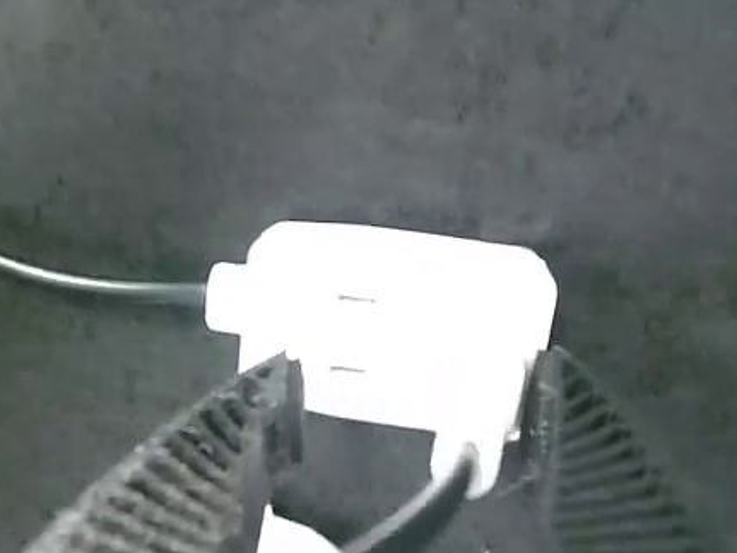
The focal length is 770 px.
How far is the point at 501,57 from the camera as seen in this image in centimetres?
12.9

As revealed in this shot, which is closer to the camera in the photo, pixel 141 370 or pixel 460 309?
pixel 460 309

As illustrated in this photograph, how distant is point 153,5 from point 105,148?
26 mm

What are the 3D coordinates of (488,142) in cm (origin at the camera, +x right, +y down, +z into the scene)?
(2.0, -2.3, 13.2)

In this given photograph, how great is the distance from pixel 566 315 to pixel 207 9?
81 millimetres

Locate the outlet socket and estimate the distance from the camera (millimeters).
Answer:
[390,314], 125 millimeters

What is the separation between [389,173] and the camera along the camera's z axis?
0.14 m

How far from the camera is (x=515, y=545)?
5.83 inches

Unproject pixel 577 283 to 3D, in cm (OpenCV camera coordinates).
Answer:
(3.6, 0.1, 13.6)

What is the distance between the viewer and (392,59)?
0.428 feet

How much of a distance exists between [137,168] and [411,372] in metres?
0.06

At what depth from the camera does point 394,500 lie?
0.15m

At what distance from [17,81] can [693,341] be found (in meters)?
0.13

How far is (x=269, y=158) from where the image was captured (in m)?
0.14

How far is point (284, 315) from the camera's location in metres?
0.13

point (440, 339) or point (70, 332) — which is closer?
point (440, 339)

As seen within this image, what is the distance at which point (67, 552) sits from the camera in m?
0.09
